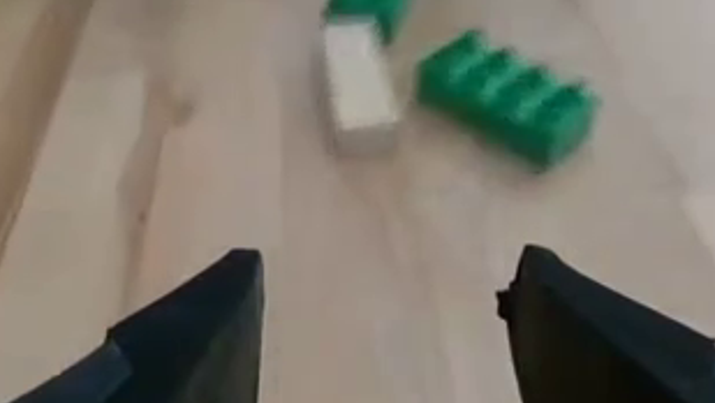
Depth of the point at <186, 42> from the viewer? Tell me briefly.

Roughly 33.6 cm from the viewpoint.

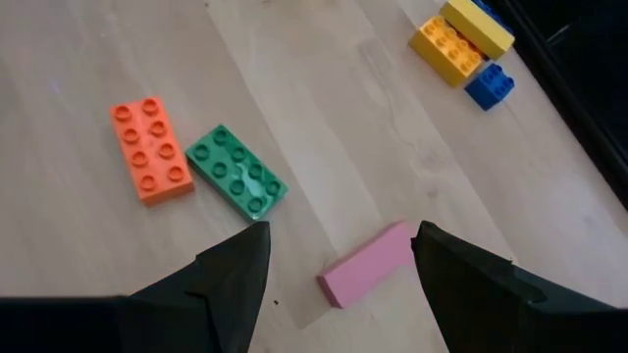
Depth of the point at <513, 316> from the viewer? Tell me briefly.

Roughly 6.1 cm from the viewpoint.

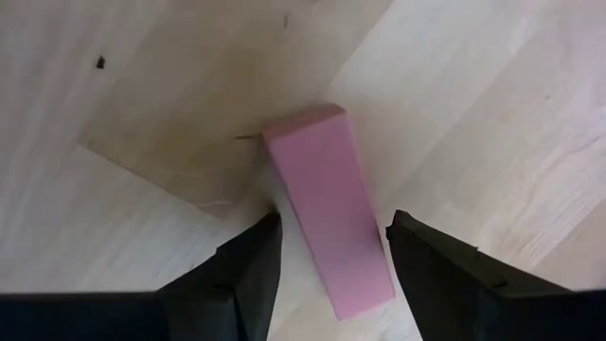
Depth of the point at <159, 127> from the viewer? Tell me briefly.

Roughly 7.6 cm from the viewpoint.

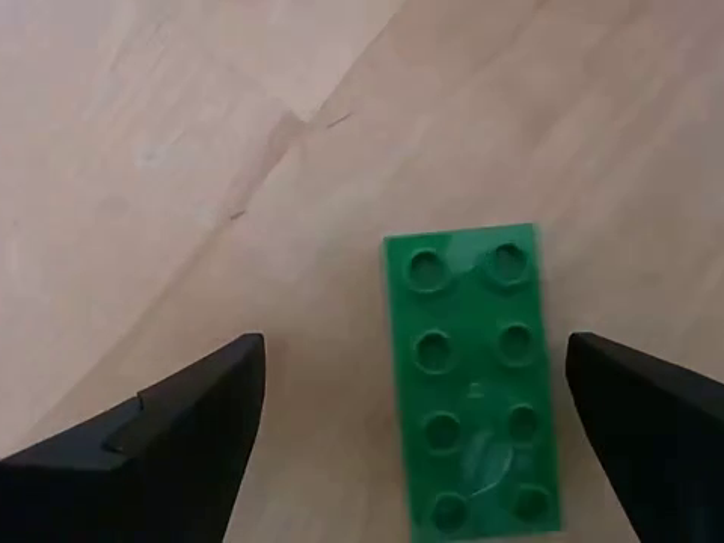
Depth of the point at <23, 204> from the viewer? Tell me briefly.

Roughly 11.7 cm from the viewpoint.

